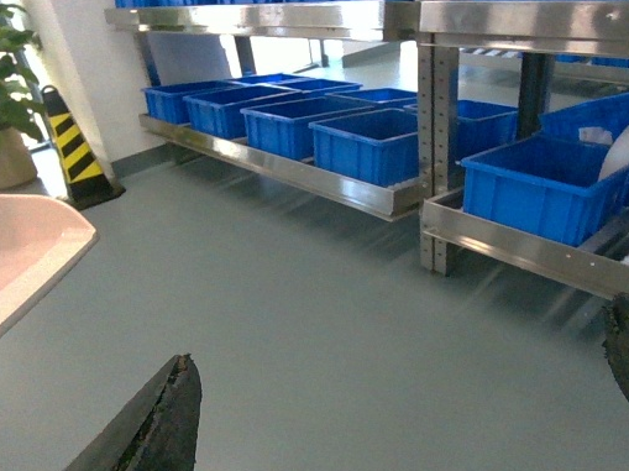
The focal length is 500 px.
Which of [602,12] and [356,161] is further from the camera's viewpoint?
[356,161]

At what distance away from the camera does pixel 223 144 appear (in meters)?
2.32

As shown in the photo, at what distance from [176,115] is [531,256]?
6.542 ft

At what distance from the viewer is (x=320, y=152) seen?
6.120 feet

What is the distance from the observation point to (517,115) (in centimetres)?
201.6

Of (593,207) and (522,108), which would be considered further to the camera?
(522,108)

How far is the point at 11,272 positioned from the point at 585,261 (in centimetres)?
121.1

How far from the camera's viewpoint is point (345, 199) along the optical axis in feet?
5.85

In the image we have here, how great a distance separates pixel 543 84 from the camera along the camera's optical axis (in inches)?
73.84

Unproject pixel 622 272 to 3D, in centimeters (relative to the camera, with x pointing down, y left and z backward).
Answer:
(8.7, -71.9, -111.8)

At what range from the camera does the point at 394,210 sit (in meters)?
1.63

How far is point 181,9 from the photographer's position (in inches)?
81.68

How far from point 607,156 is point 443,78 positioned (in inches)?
22.75

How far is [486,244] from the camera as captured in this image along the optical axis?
1.37 m

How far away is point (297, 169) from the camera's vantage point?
76.64 inches

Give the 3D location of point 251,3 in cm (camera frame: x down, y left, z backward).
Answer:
(-81.4, 21.9, -176.8)

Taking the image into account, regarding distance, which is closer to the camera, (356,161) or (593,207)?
(593,207)

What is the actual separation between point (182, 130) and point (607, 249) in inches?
80.81

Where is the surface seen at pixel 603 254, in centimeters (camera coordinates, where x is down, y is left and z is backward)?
(4.8, -75.4, -125.2)

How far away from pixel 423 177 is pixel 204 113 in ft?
4.08

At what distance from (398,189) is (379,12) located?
53.7 cm
